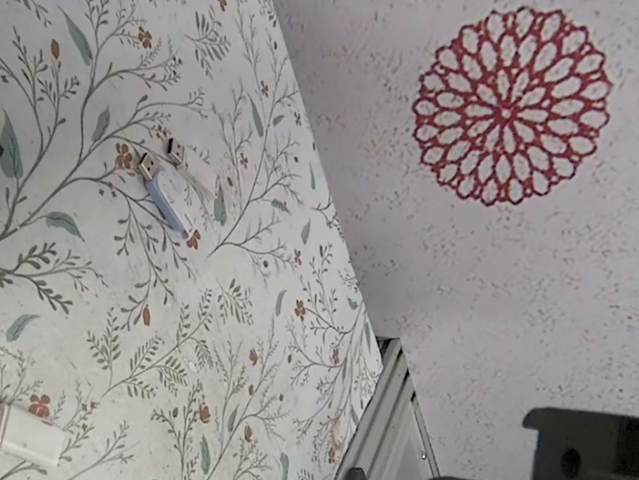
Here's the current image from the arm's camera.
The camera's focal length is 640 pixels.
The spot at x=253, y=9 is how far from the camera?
22.3 in
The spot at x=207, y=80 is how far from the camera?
19.4 in
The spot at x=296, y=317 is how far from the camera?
21.8 in
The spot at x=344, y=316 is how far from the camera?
25.1 in
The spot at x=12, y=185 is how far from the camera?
11.8 in
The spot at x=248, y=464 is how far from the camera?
17.3 in
